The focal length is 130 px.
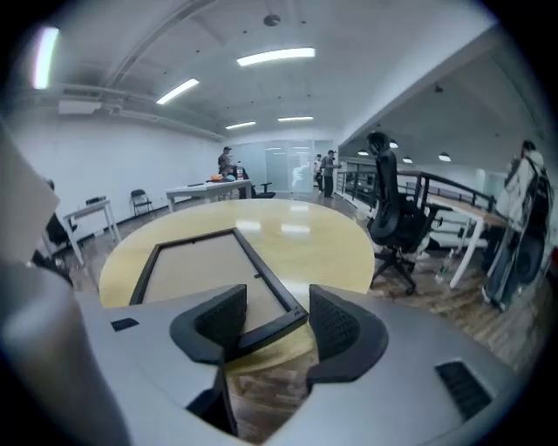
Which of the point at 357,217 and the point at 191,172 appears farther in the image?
the point at 191,172

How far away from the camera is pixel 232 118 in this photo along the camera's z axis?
16.388ft

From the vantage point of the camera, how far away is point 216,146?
215.97 inches

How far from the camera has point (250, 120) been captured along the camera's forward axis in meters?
4.956

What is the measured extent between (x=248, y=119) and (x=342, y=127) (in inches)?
158.52

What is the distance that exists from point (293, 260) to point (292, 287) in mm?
51

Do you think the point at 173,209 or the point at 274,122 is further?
the point at 274,122

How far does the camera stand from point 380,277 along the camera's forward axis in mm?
967

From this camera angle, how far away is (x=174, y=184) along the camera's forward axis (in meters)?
3.821

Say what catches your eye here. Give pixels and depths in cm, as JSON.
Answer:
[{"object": "black office chair", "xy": [393, 227], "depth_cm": 75.7}]

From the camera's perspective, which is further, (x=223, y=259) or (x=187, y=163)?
(x=187, y=163)

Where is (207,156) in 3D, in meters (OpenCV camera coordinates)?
(-3.044, -2.895, 5.095)

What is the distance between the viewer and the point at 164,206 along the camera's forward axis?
3.550 meters

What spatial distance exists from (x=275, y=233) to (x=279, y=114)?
630.2 cm

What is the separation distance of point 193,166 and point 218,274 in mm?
5808

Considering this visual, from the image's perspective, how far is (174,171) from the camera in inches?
146.70

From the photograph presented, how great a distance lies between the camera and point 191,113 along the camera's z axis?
3.306 m

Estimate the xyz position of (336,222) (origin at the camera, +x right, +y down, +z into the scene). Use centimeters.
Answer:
(15.3, 0.2, 32.2)
